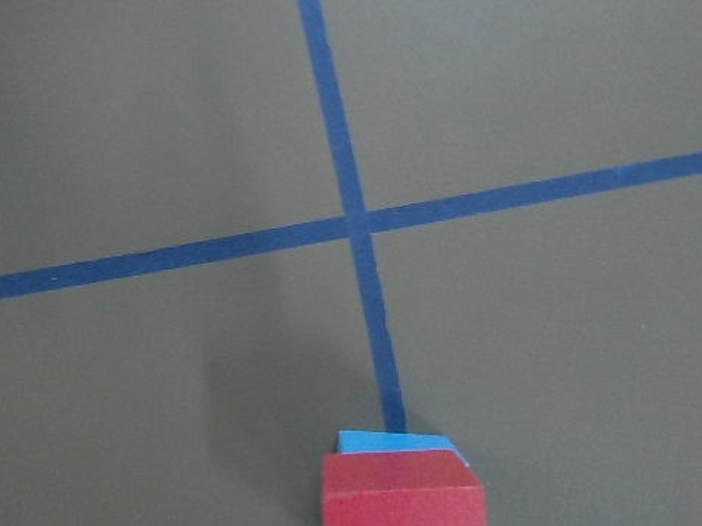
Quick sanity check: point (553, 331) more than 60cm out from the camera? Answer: no
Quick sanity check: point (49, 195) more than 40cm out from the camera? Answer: no
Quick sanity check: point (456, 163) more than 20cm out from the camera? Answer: yes
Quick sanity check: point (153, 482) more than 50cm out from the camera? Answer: no
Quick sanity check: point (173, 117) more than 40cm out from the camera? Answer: no
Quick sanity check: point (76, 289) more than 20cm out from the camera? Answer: yes
